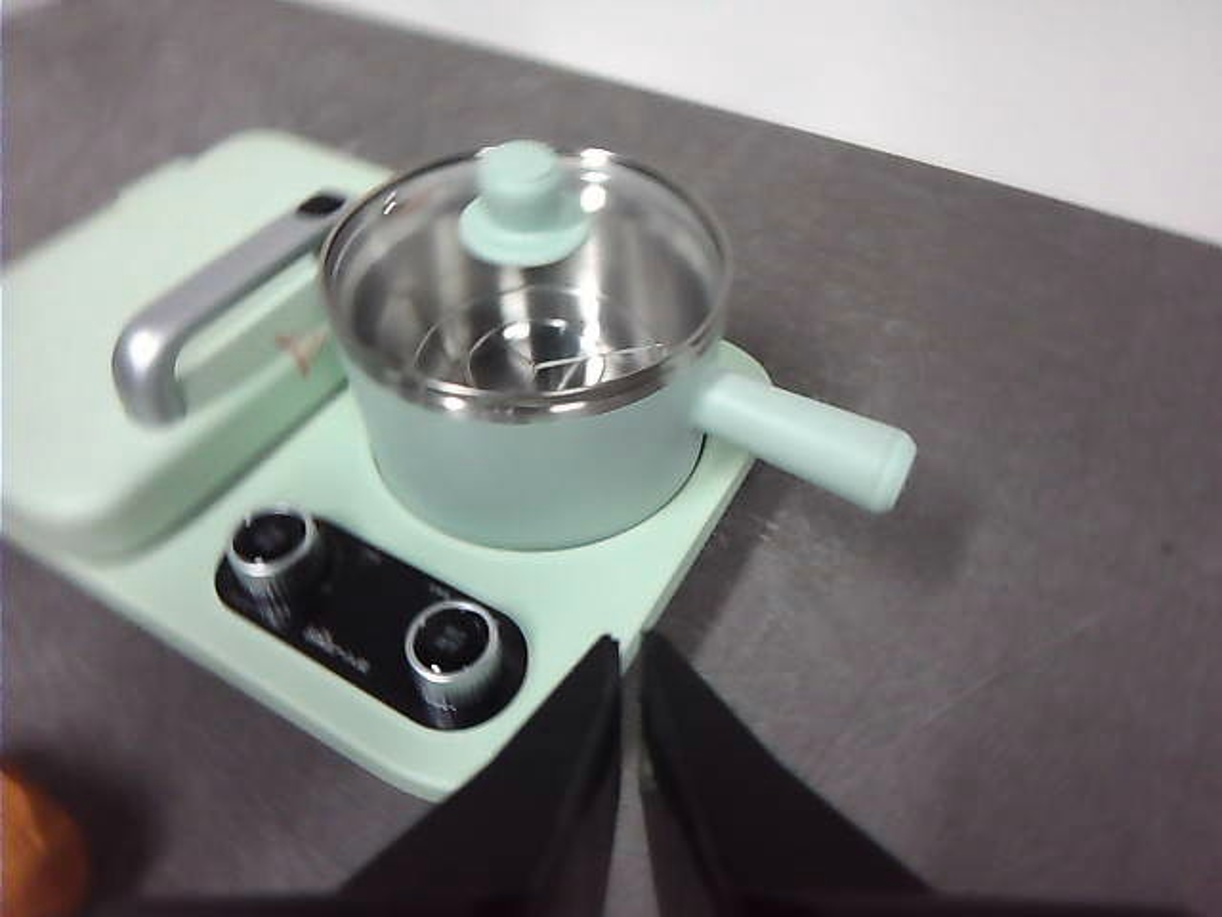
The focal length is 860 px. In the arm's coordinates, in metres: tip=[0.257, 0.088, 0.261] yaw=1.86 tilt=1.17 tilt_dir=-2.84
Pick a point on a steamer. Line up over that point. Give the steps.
Steamer: at (537, 449)
Spot straight below the gripper: below the picture
Gap right in the picture ≈ -0.034 m
Gap up in the picture ≈ 0.152 m
Picture right, in the arm's axes = (cos(yaw), sin(yaw)) = (cos(1.86), sin(1.86)) = (-0.285, 0.958)
Picture up, in the arm's axes = (-sin(yaw), cos(yaw)) = (-0.958, -0.285)
Move = gap right × picture right + gap up × picture up = -0.034 × (-0.285, 0.958) + 0.152 × (-0.958, -0.285) = (-0.136, -0.076) m
New position = tip + move = (0.257, 0.088) + (-0.136, -0.076) = (0.121, 0.012) m
Distance to move = √((-0.136)² + (-0.076)²) = 0.156 m
Lined up already (within 0.02 m)? 0.156 ≥ 0.02, so no
